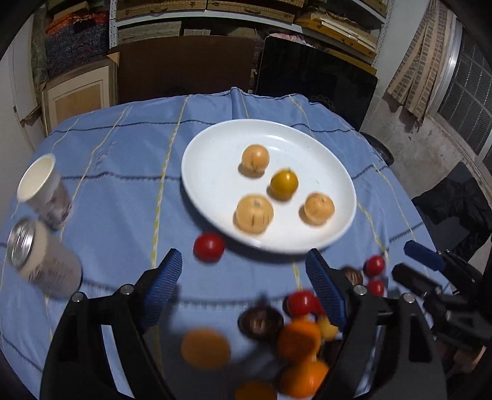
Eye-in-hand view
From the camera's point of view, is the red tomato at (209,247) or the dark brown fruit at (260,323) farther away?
the red tomato

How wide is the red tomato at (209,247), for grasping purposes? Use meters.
0.031 m

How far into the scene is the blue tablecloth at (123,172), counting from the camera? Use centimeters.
24.9 cm

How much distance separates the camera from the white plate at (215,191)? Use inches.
9.8 in

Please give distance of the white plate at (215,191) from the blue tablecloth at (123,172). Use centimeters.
15.3 cm

